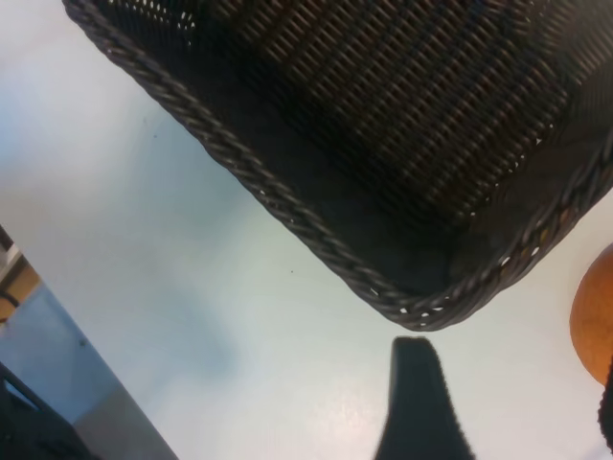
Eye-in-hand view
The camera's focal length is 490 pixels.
Between the orange seen at (594,317) and the spot at pixel (377,431), the one that comes first in depth is the orange seen at (594,317).
Looking at the spot at pixel (421,138) and the spot at pixel (331,204), the camera sits closer to the spot at pixel (331,204).
The spot at pixel (86,306) has a depth from the camera of 0.324 metres.
Measured from the camera, the spot at pixel (114,146) is 0.325 metres away.
The segment joining the spot at pixel (421,138) and the orange seen at (594,317) has a length of 0.125 metres.
